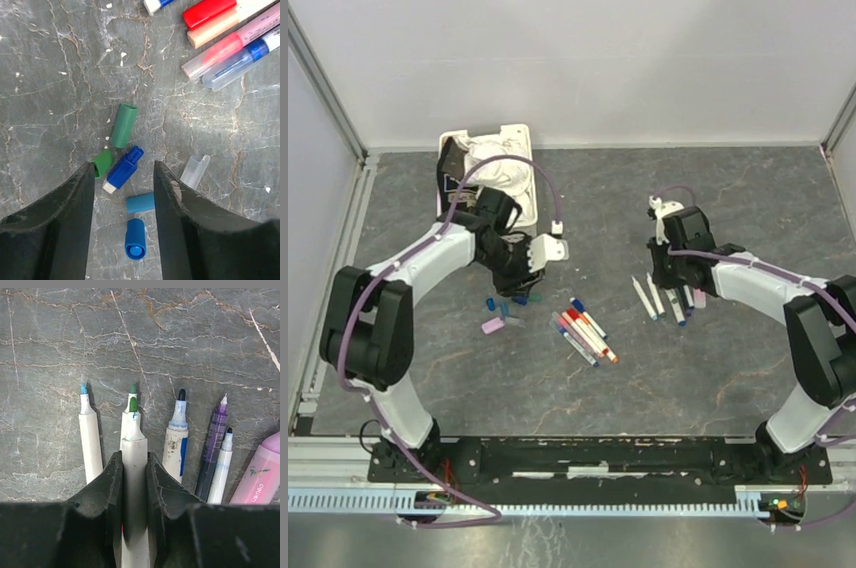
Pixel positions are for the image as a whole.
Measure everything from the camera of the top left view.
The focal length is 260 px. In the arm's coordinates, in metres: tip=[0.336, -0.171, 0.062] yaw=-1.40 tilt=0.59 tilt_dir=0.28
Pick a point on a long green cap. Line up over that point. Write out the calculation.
Long green cap: pixel (124, 125)
Spot straight below the gripper: (128, 143)
Gap right in the picture ≈ -0.002 m
Gap up in the picture ≈ 0.013 m
Picture right, in the arm's axes = (cos(yaw), sin(yaw)) = (cos(-1.40), sin(-1.40)) = (0.170, -0.985)
Picture up, in the arm's axes = (-sin(yaw), cos(yaw)) = (0.985, 0.170)
Move = gap right × picture right + gap up × picture up = -0.002 × (0.170, -0.985) + 0.013 × (0.985, 0.170) = (0.012, 0.004) m
Target = tip + move = (0.336, -0.171) + (0.012, 0.004) = (0.348, -0.167) m
Length of the move = √(0.012² + 0.004²) = 0.013 m
Lined up before moving (within 0.02 m)? 0.013 < 0.02, so yes
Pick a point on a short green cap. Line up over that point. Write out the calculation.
Short green cap: pixel (102, 163)
Spot straight below the gripper: (128, 143)
Gap right in the picture ≈ -0.019 m
Gap up in the picture ≈ -0.015 m
Picture right, in the arm's axes = (cos(yaw), sin(yaw)) = (cos(-1.40), sin(-1.40)) = (0.170, -0.985)
Picture up, in the arm's axes = (-sin(yaw), cos(yaw)) = (0.985, 0.170)
Move = gap right × picture right + gap up × picture up = -0.019 × (0.170, -0.985) + (-0.015) × (0.985, 0.170) = (-0.018, 0.016) m
Target = tip + move = (0.336, -0.171) + (-0.018, 0.016) = (0.318, -0.155) m
Length of the move = √((-0.018)² + 0.016²) = 0.024 m
Lined up before moving (within 0.02 m)? 0.024 ≥ 0.02, so no
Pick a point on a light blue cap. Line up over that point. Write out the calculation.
Light blue cap: pixel (140, 203)
Spot straight below the gripper: (128, 143)
Gap right in the picture ≈ 0.009 m
Gap up in the picture ≈ -0.048 m
Picture right, in the arm's axes = (cos(yaw), sin(yaw)) = (cos(-1.40), sin(-1.40)) = (0.170, -0.985)
Picture up, in the arm's axes = (-sin(yaw), cos(yaw)) = (0.985, 0.170)
Move = gap right × picture right + gap up × picture up = 0.009 × (0.170, -0.985) + (-0.048) × (0.985, 0.170) = (-0.046, -0.017) m
Target = tip + move = (0.336, -0.171) + (-0.046, -0.017) = (0.290, -0.188) m
Length of the move = √((-0.046)² + (-0.017)²) = 0.049 m
Lined up before moving (within 0.02 m)? 0.049 ≥ 0.02, so no
